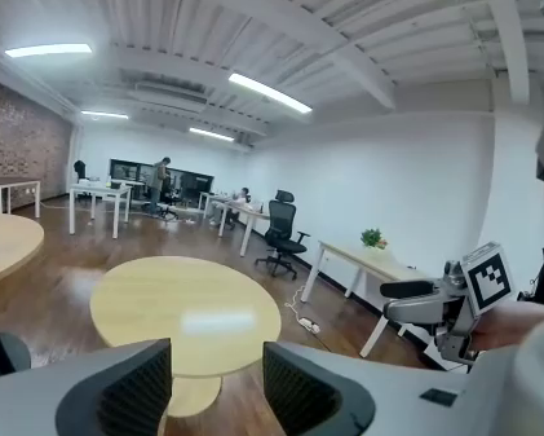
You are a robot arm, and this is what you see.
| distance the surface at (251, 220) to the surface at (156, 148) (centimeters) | 402 |
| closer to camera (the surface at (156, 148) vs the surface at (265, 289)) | surface at (265, 289) |
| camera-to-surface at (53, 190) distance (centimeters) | 316 |
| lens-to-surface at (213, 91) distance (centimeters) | 353 |
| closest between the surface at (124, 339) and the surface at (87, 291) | surface at (124, 339) |
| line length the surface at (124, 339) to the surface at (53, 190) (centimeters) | 619 |
